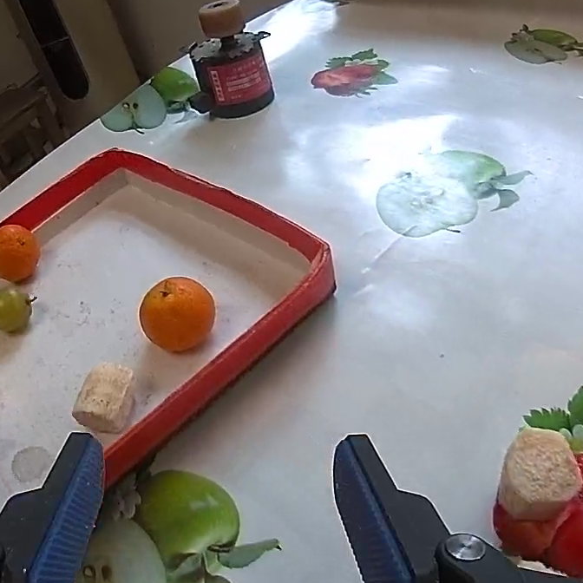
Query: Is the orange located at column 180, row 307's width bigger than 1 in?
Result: yes
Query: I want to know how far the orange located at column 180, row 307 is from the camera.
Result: 9.5 in
